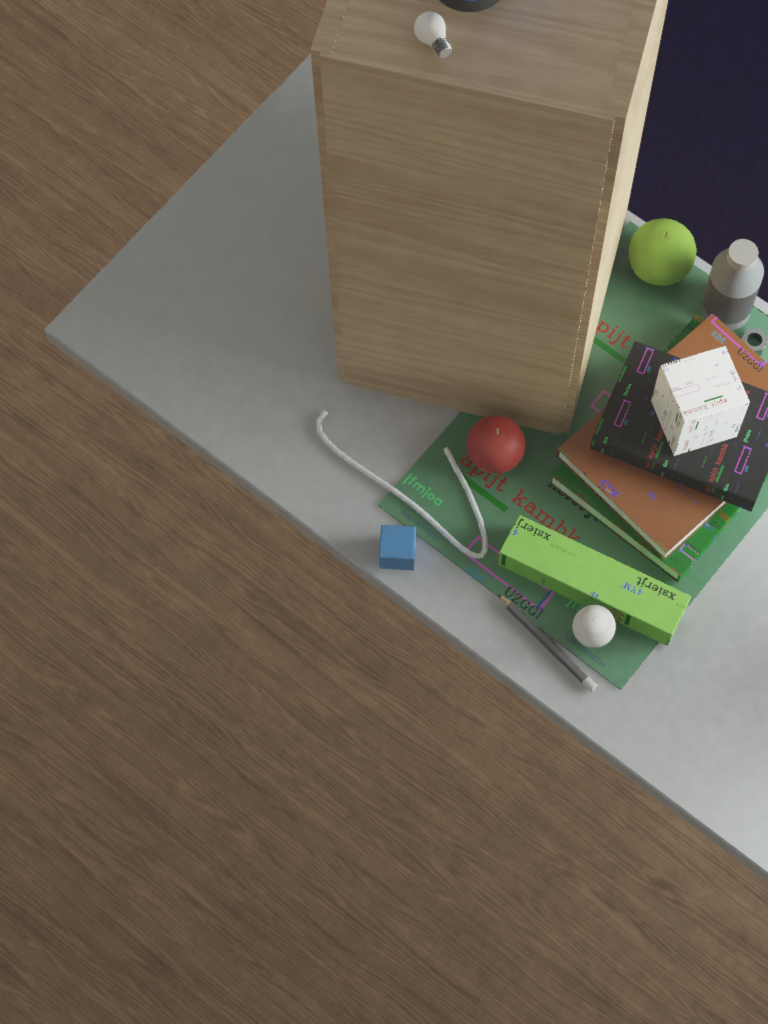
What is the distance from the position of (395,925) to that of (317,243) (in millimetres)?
1113

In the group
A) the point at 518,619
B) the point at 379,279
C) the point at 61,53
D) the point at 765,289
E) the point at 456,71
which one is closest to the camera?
the point at 456,71

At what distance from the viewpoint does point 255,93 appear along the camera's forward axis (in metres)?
3.325

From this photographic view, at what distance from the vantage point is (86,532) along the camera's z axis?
3.029 meters

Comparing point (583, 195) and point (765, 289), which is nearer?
point (583, 195)

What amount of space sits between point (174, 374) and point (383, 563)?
1.039 feet

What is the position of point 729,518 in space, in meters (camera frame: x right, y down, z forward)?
(0.353, 0.007, 1.980)

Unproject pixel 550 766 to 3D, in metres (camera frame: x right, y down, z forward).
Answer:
(0.247, 0.378, 2.878)

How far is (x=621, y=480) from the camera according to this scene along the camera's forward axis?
197.5 centimetres

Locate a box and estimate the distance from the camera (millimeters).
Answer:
[699, 400], 1886 millimeters

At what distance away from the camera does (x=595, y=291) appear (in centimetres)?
176.6

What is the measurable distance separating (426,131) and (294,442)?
0.540 metres

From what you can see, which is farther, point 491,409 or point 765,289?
point 765,289

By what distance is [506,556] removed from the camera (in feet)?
6.412

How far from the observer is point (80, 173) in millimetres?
3271

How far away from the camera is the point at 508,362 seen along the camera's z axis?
191.8 centimetres

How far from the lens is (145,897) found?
9.236 ft

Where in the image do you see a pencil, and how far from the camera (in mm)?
(548, 644), 1945 mm

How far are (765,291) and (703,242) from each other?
10.5 centimetres
